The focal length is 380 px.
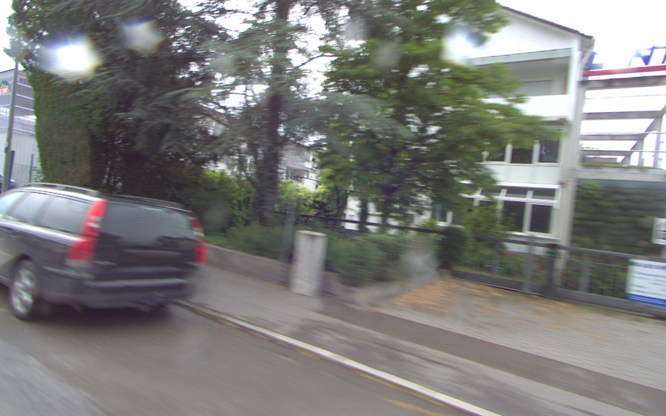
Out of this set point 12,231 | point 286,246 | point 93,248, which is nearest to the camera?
point 93,248

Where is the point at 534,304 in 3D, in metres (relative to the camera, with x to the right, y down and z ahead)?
(4.84, 2.23, 9.00)

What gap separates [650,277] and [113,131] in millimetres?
13996

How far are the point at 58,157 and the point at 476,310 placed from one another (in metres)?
12.4

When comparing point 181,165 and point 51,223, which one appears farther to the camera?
point 181,165

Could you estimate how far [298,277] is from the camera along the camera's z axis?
22.0ft

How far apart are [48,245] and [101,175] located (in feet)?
27.3

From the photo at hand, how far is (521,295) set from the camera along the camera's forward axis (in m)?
9.89

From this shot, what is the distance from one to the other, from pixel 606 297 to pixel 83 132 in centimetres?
1566

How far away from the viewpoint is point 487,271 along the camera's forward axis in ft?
42.6

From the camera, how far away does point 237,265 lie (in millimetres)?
7914

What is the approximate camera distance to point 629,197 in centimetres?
1089

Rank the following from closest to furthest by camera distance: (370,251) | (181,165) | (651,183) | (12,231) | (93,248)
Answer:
(93,248) → (12,231) → (370,251) → (651,183) → (181,165)

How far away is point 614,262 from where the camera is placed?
10973 millimetres

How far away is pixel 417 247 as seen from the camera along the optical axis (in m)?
8.42

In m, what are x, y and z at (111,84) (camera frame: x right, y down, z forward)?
(-4.45, -2.39, 7.67)

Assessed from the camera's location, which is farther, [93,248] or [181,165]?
[181,165]

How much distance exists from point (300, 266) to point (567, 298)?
7.62 meters

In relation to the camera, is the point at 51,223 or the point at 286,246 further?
the point at 286,246

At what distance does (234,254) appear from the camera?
7.99 metres

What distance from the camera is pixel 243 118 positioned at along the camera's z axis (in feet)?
22.9

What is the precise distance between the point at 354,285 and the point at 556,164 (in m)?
12.8

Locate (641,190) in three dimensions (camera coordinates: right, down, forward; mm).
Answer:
(8776, -462, 10760)
